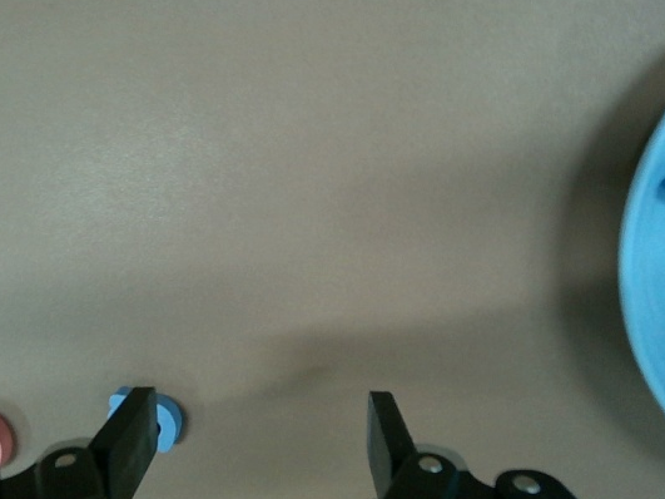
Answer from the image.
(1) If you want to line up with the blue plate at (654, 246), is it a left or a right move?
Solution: I'd say right.
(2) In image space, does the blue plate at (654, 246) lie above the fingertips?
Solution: Yes.
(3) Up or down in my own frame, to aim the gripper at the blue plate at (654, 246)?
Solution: It's up.
